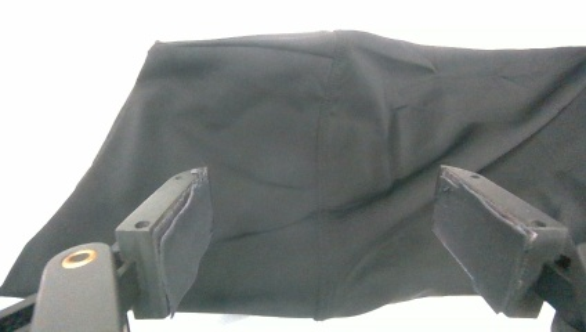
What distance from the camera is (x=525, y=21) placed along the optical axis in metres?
0.290

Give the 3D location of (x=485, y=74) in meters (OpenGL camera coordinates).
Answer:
(0.160, 0.077, -0.247)

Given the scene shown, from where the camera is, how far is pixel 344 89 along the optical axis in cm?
21.0

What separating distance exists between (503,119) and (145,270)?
244 millimetres

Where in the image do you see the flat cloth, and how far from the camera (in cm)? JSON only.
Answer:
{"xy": [311, 104], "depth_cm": 20.2}

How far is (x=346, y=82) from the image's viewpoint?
0.694 ft

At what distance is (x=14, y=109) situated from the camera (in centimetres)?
15.9

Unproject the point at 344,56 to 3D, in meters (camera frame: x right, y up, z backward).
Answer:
(0.037, 0.080, -0.218)

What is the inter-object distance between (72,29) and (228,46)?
10.0 centimetres

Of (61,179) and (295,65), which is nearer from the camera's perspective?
(61,179)

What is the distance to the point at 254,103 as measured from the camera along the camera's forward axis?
0.196 meters

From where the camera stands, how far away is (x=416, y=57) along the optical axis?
23.6 cm

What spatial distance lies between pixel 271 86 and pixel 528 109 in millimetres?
197

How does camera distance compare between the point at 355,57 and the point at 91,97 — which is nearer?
the point at 91,97

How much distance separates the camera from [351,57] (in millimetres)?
219

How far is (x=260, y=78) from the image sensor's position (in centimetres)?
20.0

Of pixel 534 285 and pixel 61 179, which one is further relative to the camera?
pixel 61 179

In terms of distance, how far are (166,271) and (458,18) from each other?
31.6 centimetres
